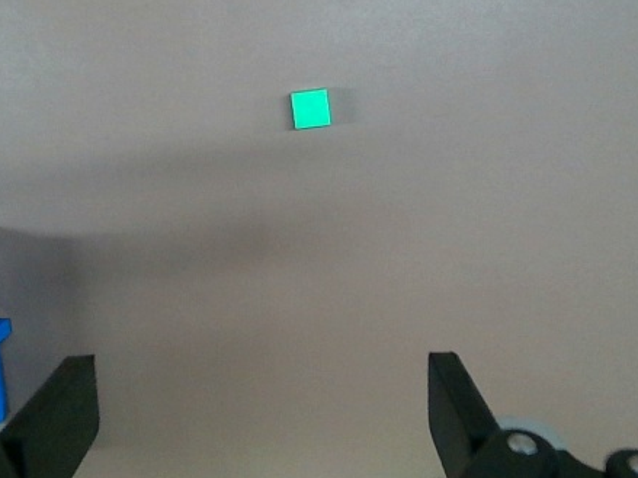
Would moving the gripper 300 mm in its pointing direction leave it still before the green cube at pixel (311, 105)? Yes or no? yes
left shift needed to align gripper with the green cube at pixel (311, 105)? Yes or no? no
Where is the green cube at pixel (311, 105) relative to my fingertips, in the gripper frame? 26 mm to the right, 67 mm up and 402 mm forward
